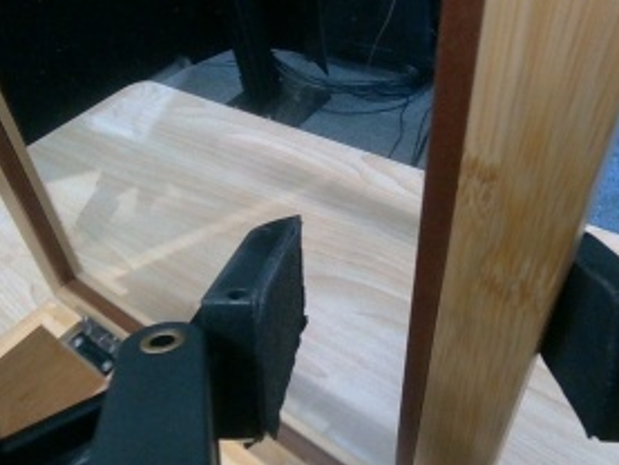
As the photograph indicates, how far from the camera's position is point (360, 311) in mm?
314

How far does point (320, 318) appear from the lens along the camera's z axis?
1.039 feet

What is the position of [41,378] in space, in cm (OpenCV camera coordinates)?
(-13.8, 7.6, 26.9)

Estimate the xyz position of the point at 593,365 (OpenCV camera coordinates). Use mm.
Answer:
(44, 21, 71)

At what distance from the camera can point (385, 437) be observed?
0.256 m

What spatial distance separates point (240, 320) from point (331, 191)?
33.2 cm

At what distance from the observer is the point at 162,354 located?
0.067 meters

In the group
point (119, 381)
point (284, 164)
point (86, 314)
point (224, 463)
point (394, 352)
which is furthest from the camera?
point (284, 164)

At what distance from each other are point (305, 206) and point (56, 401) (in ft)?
0.679

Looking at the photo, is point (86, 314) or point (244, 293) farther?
point (86, 314)

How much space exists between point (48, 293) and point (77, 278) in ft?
0.400

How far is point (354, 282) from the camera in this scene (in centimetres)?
33.1

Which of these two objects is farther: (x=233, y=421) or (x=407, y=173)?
(x=407, y=173)

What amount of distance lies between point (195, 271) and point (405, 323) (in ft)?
0.521

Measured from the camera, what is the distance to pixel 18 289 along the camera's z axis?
0.385 meters

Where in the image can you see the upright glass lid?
(517,191)

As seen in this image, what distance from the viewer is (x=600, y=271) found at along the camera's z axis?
0.236 feet

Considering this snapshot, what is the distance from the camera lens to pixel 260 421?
3.02 inches
